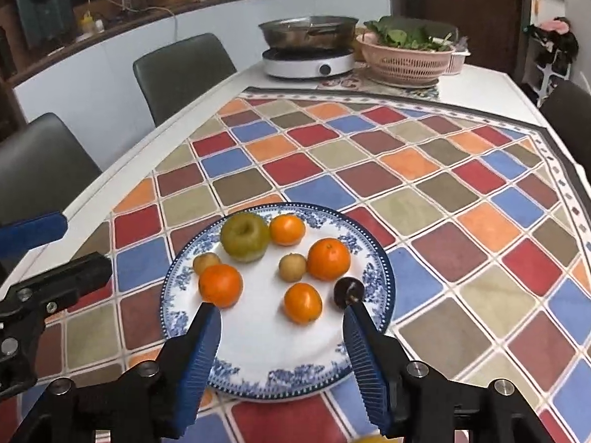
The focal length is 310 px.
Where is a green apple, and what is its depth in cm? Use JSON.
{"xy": [245, 238], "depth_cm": 28.4}
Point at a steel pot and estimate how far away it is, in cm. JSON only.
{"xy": [308, 42], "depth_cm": 63.7}
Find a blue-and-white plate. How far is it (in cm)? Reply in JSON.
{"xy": [277, 368], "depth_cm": 22.2}
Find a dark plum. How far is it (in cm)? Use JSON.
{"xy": [348, 291], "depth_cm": 24.4}
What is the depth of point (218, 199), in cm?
39.7
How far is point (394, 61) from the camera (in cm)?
57.1
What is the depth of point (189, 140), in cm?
53.8
